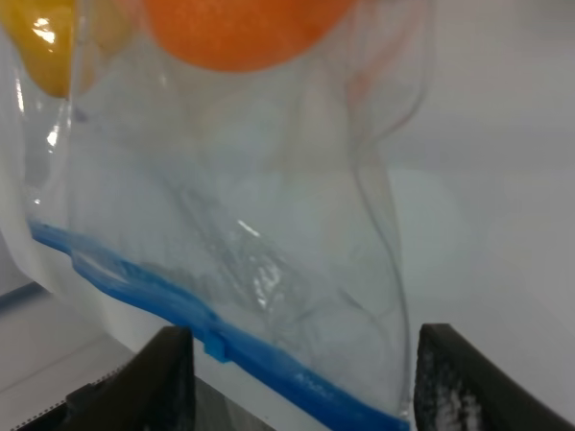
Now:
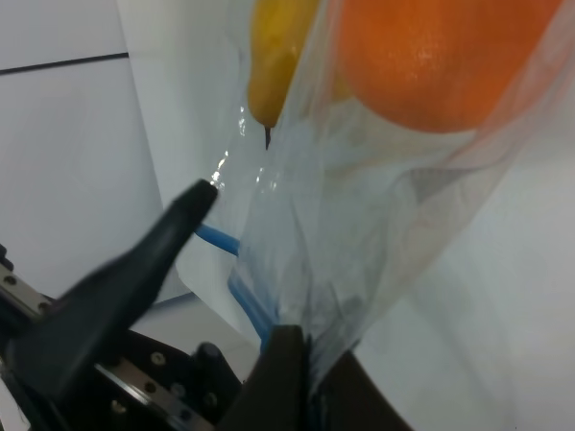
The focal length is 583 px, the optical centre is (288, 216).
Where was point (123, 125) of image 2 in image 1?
out of view
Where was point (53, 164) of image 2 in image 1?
out of view
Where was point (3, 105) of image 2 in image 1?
out of view
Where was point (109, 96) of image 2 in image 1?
out of view
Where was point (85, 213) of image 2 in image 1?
out of view
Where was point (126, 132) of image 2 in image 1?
out of view
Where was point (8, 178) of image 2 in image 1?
out of view
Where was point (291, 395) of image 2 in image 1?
on the gripper
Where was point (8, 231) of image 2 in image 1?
out of view
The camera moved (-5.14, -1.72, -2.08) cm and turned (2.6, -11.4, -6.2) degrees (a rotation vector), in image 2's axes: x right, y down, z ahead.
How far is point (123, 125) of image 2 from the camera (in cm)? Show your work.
Same point in image 1: out of view, so can't triangulate
Depth by eye ≈ 85.9 cm
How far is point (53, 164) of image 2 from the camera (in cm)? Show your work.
Same point in image 1: out of view, so can't triangulate
Depth by eye ≈ 83.0 cm
